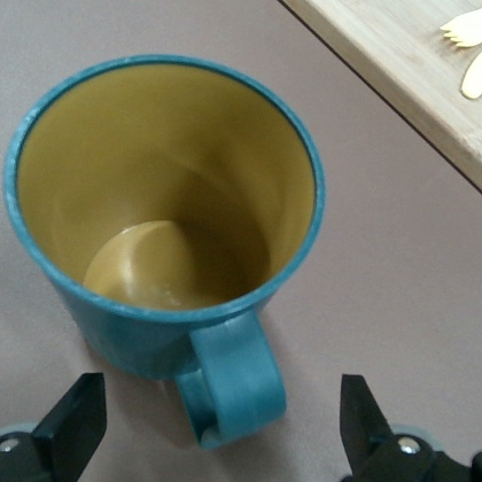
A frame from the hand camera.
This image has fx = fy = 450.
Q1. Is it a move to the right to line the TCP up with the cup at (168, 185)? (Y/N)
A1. N

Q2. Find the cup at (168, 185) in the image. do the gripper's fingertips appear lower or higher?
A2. Lower.

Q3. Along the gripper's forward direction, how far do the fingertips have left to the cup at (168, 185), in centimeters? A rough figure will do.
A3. Approximately 3 centimeters.

